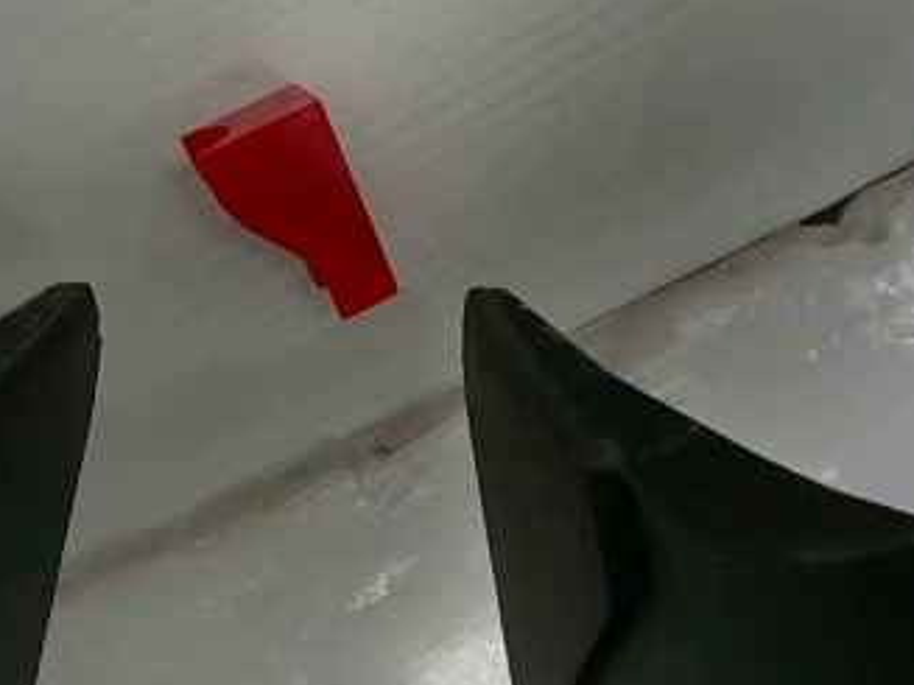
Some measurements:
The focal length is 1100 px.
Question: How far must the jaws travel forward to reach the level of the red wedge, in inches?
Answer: 0.5

